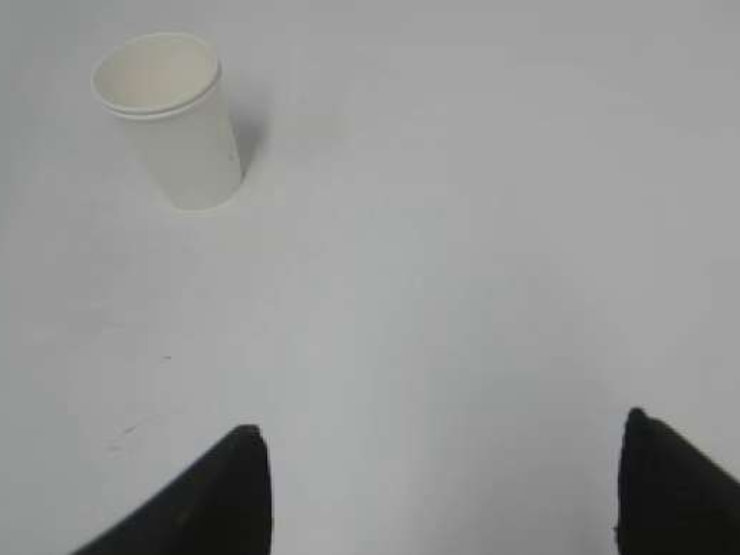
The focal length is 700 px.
width of the paper cup located at (170,121)? -> Looks like 0.059 metres.
From this vantage point, how far off is the paper cup located at (170,121)? -> I'd say 0.400 metres.
